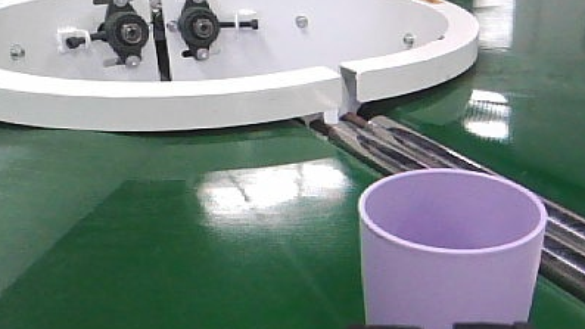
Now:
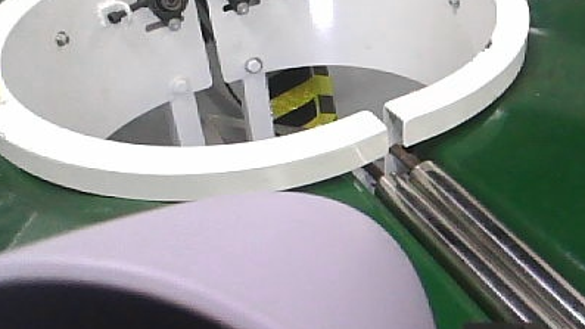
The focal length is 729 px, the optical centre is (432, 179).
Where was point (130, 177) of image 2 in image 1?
[72, 102]
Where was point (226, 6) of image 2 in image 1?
[185, 52]
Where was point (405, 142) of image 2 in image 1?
[360, 97]
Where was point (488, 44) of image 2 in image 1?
[440, 38]
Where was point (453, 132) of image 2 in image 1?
[407, 97]
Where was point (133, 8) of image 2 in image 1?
[92, 37]
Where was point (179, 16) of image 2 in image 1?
[137, 54]
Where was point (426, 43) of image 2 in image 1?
hidden
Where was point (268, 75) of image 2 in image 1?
hidden
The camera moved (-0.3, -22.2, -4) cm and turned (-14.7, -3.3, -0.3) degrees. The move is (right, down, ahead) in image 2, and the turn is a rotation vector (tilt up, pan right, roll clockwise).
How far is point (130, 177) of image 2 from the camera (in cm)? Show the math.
Same point in image 1: (72, 102)
Lens distortion: small
Corrected for the turn = (72, 102) rotated by (14.7, 3.3, 0.3) degrees = (103, -94)
Shift in y = -94 − 177 = -271 px
Pixels from centre = -94 − 179 = -273 px
Depth = (focal length × move down − pixels from centre × move ahead) ÷ shift = (729 × (-22.2) − (-273) × (-4)) ÷ (-271) = (-16183.8 − 1092) ÷ (-271) = -17275.8 ÷ (-271) = 63.7 cm
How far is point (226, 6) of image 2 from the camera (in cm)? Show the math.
Same point in image 1: (185, 52)
Lens distortion: small
Corrected for the turn = (185, 52) rotated by (14.7, 3.3, 0.3) degrees = (214, -151)
Shift in y = -151 − 6 = -157 px
Pixels from centre = -151 − 179 = -330 px
Depth = (focal length × move down − pixels from centre × move ahead) ÷ shift = (729 × (-22.2) − (-330) × (-4)) ÷ (-157) = (-16183.8 − 1320) ÷ (-157) = -17503.8 ÷ (-157) = 111.5 cm
